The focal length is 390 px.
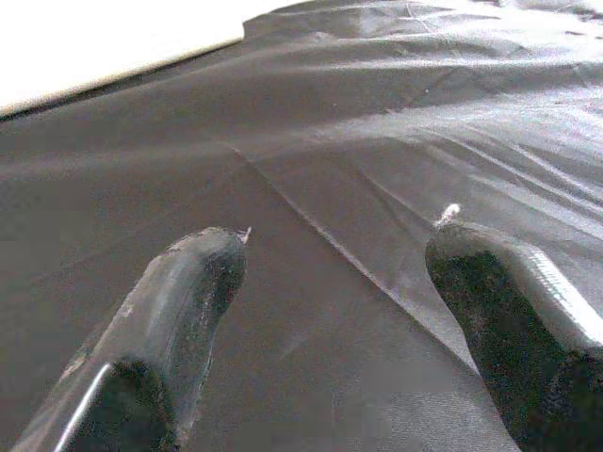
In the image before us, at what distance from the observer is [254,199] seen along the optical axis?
0.772 ft

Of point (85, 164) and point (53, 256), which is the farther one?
point (85, 164)

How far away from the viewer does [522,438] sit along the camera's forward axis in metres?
0.067

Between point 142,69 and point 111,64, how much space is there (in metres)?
0.030

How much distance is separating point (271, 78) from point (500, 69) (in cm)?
20.5

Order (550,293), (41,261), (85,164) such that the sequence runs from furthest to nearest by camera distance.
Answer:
(85,164)
(41,261)
(550,293)

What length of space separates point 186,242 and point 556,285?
2.74 inches

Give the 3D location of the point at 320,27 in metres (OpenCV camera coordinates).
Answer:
(0.019, -0.237, 0.458)

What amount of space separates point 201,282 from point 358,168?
19.0cm

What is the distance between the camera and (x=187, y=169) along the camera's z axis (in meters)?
0.263

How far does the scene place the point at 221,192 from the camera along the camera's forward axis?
242mm

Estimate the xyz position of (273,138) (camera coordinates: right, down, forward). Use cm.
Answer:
(-2.3, -6.3, 28.0)

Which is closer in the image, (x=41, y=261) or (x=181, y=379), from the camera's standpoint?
(x=181, y=379)

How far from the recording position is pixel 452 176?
0.236 metres

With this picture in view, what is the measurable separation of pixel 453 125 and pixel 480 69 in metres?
0.105

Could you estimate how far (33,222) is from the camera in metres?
0.236

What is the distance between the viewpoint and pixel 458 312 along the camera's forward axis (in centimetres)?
8.7

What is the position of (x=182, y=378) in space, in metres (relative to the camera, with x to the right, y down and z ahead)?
(-0.021, 0.026, 0.066)

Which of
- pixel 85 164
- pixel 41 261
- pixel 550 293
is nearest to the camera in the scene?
pixel 550 293

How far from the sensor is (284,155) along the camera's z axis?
264 mm

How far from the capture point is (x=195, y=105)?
33.2cm

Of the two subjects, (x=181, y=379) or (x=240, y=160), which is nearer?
(x=181, y=379)
